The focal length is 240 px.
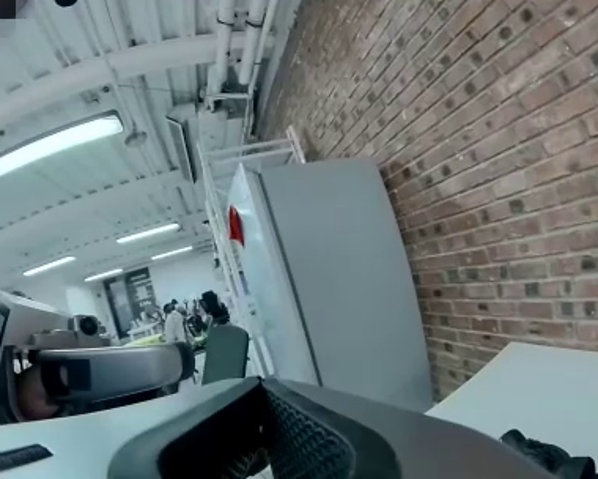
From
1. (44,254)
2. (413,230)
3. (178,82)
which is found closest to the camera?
(413,230)

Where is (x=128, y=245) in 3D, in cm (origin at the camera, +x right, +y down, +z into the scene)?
(-276.5, 4.3, 328.2)

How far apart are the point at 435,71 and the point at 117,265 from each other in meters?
4.299

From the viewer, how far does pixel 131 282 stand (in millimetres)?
3215

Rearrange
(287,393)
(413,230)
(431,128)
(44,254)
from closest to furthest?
(287,393), (431,128), (413,230), (44,254)

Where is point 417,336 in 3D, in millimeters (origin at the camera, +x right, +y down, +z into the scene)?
(485, 374, 880)

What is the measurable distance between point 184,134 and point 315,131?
4.473ft

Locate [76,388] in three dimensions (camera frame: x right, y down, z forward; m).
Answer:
(-0.128, 0.086, 0.086)

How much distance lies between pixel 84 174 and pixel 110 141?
0.703 m

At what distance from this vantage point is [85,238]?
3029 millimetres

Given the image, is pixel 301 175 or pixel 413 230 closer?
pixel 301 175

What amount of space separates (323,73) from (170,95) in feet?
4.801

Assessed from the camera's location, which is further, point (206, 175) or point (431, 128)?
point (206, 175)

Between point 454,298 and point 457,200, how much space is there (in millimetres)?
356

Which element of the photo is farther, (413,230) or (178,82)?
(178,82)

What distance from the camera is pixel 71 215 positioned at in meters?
2.403

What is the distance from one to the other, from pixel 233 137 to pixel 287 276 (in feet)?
6.769

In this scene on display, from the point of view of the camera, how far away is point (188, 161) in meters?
2.410

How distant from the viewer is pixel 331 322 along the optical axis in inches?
29.49

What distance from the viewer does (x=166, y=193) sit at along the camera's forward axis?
3136 millimetres

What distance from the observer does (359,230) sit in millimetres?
855

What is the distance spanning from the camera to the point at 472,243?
2.365ft

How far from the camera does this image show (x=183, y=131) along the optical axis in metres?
1.958
